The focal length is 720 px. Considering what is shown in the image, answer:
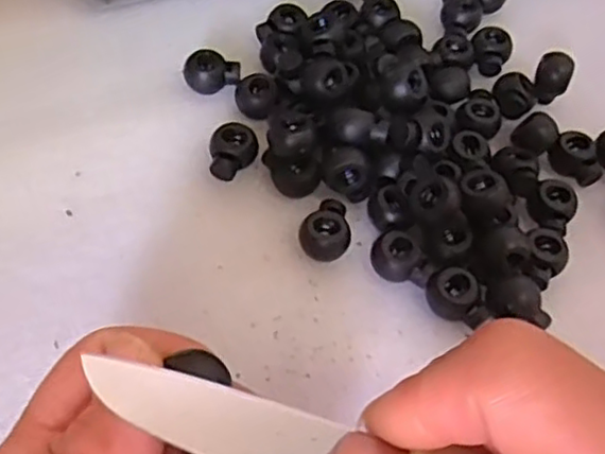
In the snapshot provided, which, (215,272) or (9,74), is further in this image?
(9,74)

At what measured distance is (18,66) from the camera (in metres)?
0.319

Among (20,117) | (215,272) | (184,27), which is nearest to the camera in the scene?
(215,272)

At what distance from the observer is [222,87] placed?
0.314 meters

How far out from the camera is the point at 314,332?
0.256m

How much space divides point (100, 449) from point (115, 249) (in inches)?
5.23

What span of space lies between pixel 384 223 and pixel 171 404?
14.7 cm

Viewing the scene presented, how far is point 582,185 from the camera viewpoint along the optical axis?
0.303m

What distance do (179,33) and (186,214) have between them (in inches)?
4.03

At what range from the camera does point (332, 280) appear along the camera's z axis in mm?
269

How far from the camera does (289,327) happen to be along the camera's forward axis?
0.256m

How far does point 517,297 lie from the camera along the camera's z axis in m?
0.256

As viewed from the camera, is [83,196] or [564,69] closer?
[83,196]

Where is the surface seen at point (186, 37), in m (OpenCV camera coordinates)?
(-0.054, -0.088, 0.333)

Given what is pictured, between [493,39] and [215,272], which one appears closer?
[215,272]

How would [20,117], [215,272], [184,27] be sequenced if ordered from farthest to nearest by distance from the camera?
[184,27] > [20,117] > [215,272]

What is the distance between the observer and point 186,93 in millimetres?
314

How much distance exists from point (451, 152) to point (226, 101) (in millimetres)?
99

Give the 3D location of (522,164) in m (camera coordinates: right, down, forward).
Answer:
(0.089, -0.025, 0.291)

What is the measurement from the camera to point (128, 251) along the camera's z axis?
0.269 metres

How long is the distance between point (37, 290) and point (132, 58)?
0.120m

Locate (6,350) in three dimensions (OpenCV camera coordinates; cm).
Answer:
(-10.0, 4.2, 24.3)
